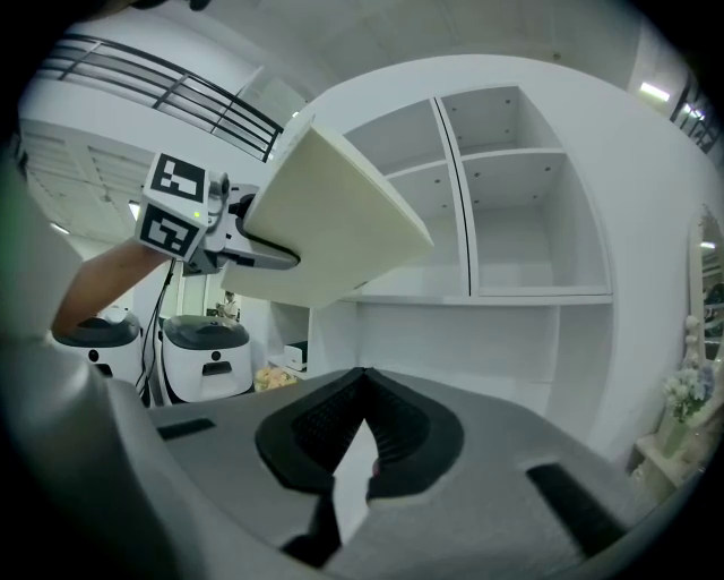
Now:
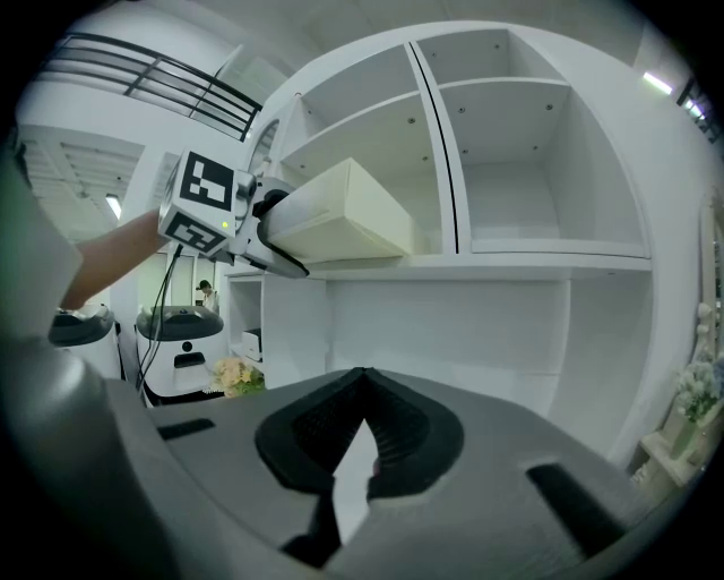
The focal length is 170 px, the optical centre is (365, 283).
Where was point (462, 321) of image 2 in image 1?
[472, 339]
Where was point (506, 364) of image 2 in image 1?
[508, 375]
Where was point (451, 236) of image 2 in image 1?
[466, 281]
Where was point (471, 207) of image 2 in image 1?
[480, 248]
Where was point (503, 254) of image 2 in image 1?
[500, 297]
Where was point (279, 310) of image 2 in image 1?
[323, 329]
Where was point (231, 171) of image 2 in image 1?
moved
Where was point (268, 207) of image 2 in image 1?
moved
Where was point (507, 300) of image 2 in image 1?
[508, 323]
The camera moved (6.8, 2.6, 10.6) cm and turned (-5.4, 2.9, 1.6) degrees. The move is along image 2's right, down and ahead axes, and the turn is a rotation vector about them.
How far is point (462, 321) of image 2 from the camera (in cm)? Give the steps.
Match in image 1: (472, 339)
Lens distortion: too large to triangulate
Depth: about 38.2 cm
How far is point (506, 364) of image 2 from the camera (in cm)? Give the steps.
Match in image 1: (508, 375)
Lens distortion: too large to triangulate
Depth: about 32.2 cm
